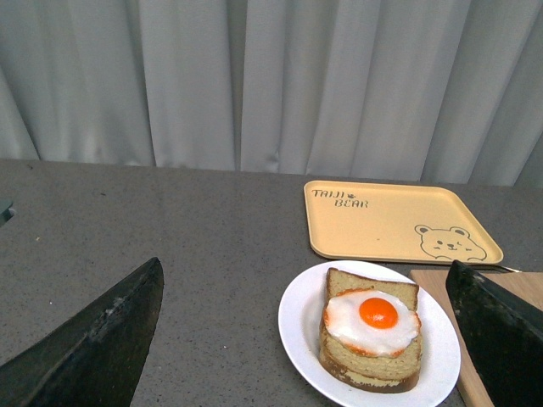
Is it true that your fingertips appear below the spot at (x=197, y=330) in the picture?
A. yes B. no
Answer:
B
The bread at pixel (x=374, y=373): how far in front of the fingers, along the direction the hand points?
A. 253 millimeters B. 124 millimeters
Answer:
B
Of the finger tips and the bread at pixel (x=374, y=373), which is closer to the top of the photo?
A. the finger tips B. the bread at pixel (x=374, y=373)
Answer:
A
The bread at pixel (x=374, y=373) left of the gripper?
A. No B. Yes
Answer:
A
